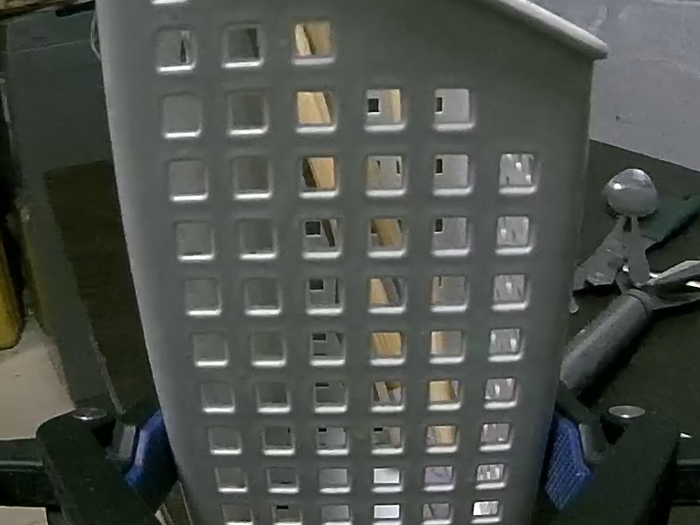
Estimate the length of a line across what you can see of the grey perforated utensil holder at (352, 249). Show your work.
Physical size ≈ 6.7 cm
Opposite edges: (121, 204), (580, 202)
Size in pixels = √((580 − 121)² + (204 − 202)²) = 459 px
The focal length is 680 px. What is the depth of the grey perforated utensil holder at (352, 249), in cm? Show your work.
Distance = focal length × physical size / size in pixels = 680 × 6.7 / 459 = 9.9 cm
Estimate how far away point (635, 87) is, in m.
0.568
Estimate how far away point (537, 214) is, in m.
0.093
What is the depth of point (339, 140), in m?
0.091
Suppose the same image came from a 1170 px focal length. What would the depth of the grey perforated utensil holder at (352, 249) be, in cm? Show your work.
Distance = focal length × physical size / size in pixels = 1170 × 6.7 / 459 = 17.1 cm
